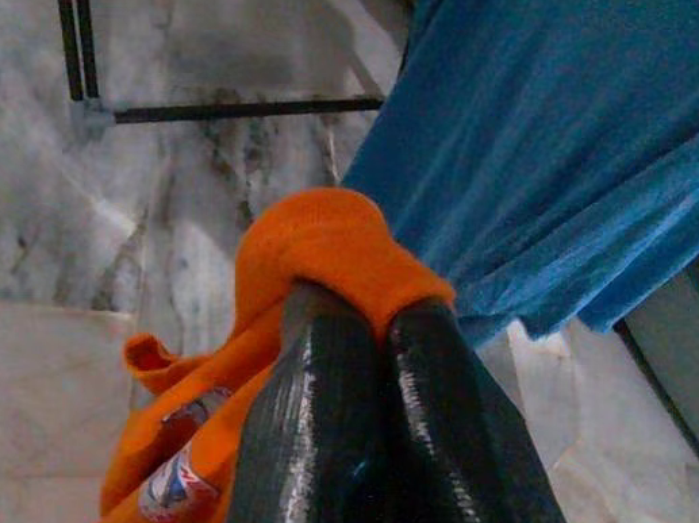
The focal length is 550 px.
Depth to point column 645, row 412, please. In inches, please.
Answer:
I'd say 42.0 inches.
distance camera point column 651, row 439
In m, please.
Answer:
Maybe 1.041 meters.
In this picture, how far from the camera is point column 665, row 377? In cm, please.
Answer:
Roughly 105.5 centimeters.
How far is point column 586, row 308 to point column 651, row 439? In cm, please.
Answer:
It comes to 73.5 centimeters.
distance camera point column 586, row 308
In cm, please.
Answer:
It's roughly 47.3 centimeters from the lens.
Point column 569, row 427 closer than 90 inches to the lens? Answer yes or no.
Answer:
yes
